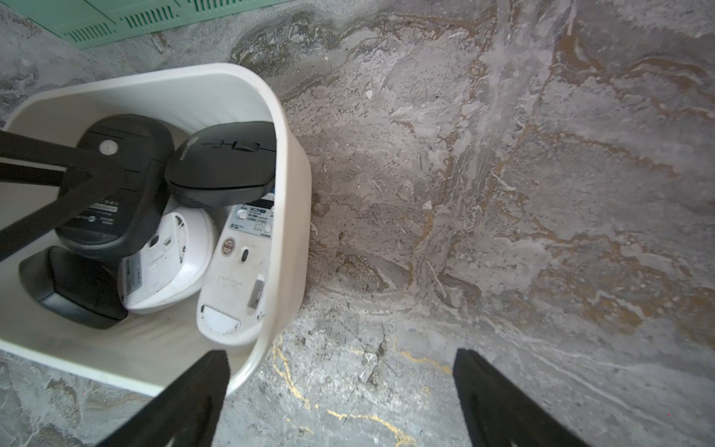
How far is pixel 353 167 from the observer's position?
17.9cm

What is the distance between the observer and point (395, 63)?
0.18m

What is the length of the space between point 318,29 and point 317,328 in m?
0.21

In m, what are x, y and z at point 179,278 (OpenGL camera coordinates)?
(-0.109, -0.036, -0.167)

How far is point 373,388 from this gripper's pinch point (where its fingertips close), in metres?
0.09

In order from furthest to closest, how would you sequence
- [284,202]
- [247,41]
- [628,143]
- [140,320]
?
1. [247,41]
2. [140,320]
3. [628,143]
4. [284,202]

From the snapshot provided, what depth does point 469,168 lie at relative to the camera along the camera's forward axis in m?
0.16

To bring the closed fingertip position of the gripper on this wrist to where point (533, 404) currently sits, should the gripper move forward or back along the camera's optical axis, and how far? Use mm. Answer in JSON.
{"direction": "back", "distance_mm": 31}

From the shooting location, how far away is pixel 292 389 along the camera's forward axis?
0.18m

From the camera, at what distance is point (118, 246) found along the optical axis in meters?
0.17

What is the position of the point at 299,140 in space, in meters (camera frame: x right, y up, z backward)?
(-0.033, 0.057, -0.192)

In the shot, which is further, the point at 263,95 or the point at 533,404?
the point at 263,95

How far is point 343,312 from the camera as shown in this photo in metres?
0.17

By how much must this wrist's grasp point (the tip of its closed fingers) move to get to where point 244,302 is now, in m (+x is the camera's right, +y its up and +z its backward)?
(-0.058, 0.006, -0.051)

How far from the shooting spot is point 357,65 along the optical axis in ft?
0.61

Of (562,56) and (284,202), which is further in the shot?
(562,56)

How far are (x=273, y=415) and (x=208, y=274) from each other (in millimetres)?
105

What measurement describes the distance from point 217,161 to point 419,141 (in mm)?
133

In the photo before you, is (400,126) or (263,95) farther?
(400,126)

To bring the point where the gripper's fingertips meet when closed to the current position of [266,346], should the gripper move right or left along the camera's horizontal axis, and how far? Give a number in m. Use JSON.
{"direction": "left", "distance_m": 0.036}

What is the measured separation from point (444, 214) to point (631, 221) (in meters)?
0.10

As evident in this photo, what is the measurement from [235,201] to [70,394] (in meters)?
0.26

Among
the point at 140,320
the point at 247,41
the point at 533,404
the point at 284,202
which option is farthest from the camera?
the point at 247,41

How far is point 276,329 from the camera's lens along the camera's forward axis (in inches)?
4.73

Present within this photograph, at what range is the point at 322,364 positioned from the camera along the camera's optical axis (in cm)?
17.3

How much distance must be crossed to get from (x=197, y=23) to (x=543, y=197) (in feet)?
1.02

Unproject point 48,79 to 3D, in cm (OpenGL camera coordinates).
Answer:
(-34.6, 15.4, -29.2)
